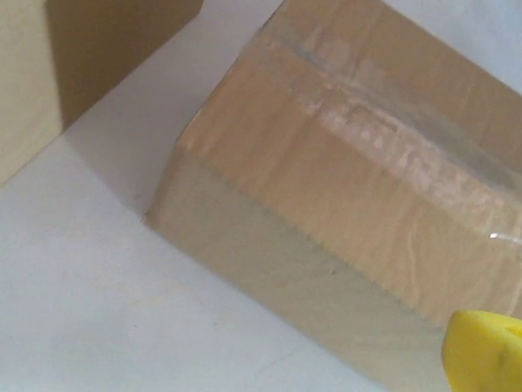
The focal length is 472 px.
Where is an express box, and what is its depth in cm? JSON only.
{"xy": [379, 188], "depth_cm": 20.5}
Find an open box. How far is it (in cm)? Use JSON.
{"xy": [19, 31], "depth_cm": 21.1}
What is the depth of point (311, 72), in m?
0.218
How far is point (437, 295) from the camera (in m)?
0.194
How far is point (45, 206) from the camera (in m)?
0.338
